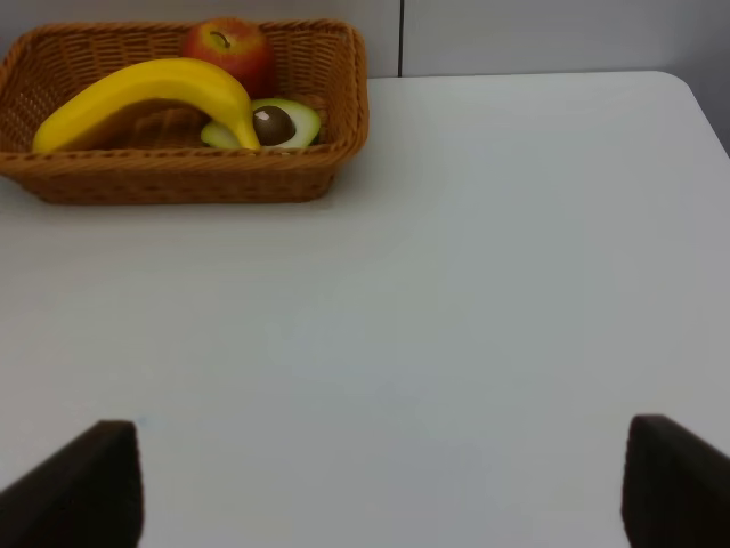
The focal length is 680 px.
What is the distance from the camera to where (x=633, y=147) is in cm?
55.5

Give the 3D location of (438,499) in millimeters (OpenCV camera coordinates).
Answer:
(39, 114, 358)

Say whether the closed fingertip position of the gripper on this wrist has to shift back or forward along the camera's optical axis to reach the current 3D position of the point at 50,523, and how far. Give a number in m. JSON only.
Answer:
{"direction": "back", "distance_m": 0.032}

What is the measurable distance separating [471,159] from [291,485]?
0.300 m

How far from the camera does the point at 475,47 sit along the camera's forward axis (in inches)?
23.98

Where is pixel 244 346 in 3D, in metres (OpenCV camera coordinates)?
(-0.073, 0.042, 0.423)

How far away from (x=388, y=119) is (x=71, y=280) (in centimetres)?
28.2

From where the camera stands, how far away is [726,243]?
19.05 inches

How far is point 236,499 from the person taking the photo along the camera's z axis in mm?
358

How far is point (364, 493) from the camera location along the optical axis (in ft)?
1.180

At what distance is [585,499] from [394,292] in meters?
0.169

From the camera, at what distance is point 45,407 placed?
1.294ft

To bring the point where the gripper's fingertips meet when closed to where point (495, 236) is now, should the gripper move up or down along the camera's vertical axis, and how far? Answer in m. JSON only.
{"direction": "up", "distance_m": 0.060}

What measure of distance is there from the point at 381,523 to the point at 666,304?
0.236m

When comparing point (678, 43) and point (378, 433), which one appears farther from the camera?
point (678, 43)

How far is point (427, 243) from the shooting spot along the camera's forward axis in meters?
0.483

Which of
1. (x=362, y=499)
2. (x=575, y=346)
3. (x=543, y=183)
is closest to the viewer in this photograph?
(x=362, y=499)

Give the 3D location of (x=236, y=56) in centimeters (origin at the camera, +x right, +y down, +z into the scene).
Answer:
(-9.8, -17.2, 53.8)

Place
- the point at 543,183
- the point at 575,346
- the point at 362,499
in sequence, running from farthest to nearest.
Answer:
1. the point at 543,183
2. the point at 575,346
3. the point at 362,499

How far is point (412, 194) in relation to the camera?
1.698 feet

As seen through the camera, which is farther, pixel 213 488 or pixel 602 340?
pixel 602 340

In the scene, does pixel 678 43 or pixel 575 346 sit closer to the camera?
pixel 575 346

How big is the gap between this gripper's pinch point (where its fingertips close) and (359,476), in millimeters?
257

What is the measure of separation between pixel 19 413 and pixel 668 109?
54.3cm

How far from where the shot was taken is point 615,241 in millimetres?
485

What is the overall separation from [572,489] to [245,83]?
38.0cm

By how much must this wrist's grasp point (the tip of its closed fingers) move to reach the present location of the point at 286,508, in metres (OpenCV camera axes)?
(-0.044, 0.087, 0.235)
